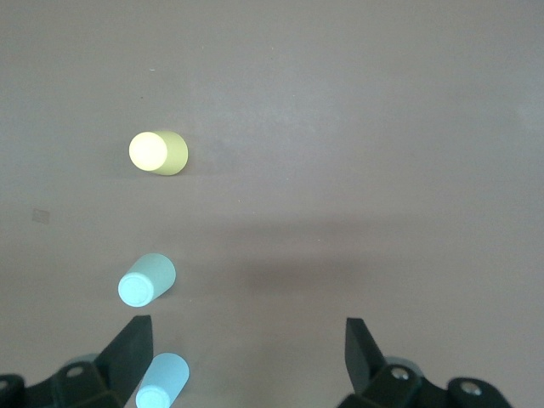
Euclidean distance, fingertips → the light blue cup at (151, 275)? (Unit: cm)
40.1

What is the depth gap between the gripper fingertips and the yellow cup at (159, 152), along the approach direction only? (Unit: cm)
33.0

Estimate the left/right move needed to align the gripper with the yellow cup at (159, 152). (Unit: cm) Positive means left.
15.3

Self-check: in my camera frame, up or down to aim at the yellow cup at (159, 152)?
up

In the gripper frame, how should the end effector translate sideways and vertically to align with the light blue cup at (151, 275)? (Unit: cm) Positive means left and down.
[17.9, 9.2]

